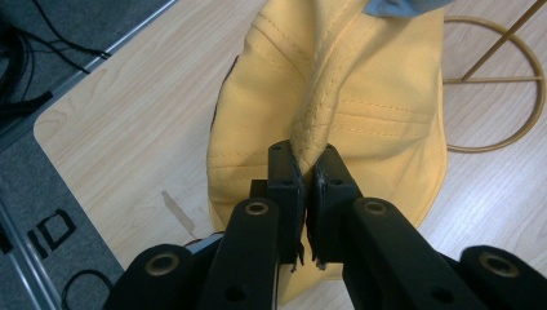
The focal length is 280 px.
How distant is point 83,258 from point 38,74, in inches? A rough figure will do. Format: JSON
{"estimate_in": 31}
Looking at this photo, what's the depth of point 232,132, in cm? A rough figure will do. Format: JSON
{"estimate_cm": 14}
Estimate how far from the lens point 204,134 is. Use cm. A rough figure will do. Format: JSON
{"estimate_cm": 32}
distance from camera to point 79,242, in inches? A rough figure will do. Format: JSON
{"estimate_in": 37}
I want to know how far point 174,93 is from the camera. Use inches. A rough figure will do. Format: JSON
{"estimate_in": 13}
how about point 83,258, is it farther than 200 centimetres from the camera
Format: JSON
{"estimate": false}
